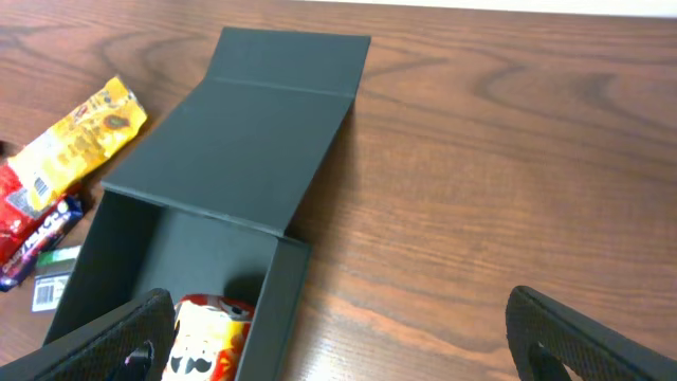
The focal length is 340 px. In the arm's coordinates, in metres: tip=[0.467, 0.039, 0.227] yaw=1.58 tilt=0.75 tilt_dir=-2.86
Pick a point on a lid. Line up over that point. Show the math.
Lid: pixel (224, 164)
Spot straight below the gripper: (400, 297)
Error right in the image ≈ -0.155 m
Error up in the image ≈ 0.121 m
Image right, in the arm's axes = (cos(yaw), sin(yaw)) = (cos(1.58), sin(1.58)) = (-0.009, 1.000)
Image up, in the arm's axes = (-sin(yaw), cos(yaw)) = (-1.000, -0.009)
Move = error right * image right + error up * image up = -0.155 * (-0.009, 1.000) + 0.121 * (-1.000, -0.009) = (-0.120, -0.156) m
New position = tip + move = (0.467, 0.039) + (-0.120, -0.156) = (0.347, -0.117) m
Distance to move = sqrt((-0.120)^2 + (-0.156)^2) = 0.197 m
Lined up before the move (within 0.02 m)? 0.197 >= 0.02, so no
